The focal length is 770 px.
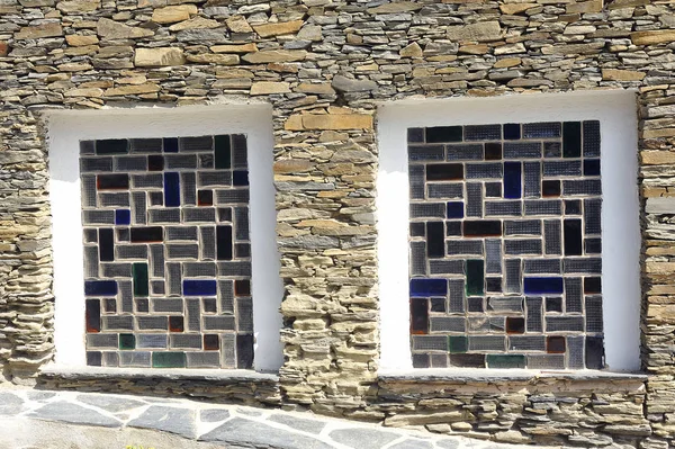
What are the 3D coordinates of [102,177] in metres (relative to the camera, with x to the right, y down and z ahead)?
(-1.71, -0.34, 5.62)

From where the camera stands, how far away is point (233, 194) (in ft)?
18.0

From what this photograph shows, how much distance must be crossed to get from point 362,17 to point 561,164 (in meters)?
1.65

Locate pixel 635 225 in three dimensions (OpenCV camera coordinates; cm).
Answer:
(195, 1, 506)

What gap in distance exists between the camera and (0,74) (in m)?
5.50

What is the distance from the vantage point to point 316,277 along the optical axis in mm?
5273

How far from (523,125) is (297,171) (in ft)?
5.08

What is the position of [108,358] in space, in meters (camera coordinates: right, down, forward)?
(-1.68, 0.98, 5.69)

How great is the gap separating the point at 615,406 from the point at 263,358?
7.88ft

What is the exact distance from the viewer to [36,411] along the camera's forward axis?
5.18 metres

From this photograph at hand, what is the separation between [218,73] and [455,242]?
198 centimetres

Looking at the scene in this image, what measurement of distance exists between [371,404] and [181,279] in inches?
63.5

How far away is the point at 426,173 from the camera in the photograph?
17.4ft

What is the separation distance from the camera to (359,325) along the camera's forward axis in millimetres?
5238

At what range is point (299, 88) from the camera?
521 cm

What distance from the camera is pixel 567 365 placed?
204 inches

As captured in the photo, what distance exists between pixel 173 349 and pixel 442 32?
291 centimetres

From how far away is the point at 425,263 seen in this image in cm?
530
